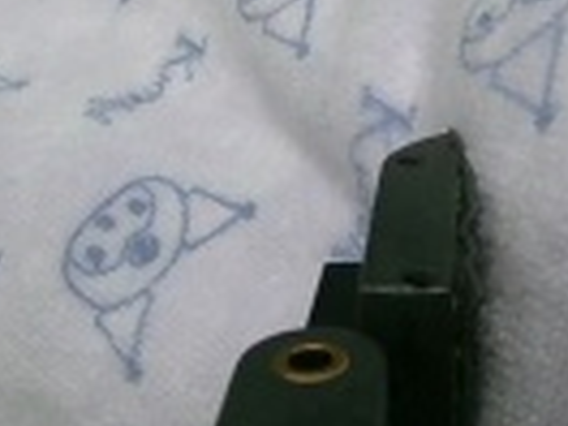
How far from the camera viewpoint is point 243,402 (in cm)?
6.8

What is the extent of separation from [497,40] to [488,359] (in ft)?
0.118

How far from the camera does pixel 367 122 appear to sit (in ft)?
0.395

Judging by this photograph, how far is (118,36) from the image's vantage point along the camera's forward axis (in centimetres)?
17.1

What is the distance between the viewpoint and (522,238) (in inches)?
3.55

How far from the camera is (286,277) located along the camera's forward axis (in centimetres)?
11.4

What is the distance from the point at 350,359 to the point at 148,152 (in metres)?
0.077

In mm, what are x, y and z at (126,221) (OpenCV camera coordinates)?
(-20, 1, 132)

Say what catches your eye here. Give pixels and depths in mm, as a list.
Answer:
- towel (58, 135): 154 mm

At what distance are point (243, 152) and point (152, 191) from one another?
0.043 feet

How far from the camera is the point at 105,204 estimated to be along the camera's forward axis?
0.136 m

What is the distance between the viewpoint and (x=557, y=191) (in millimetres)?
88

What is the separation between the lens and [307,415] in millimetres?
65

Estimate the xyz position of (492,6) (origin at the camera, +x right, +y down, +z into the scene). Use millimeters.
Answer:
(25, -24, 107)

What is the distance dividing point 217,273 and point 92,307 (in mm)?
18
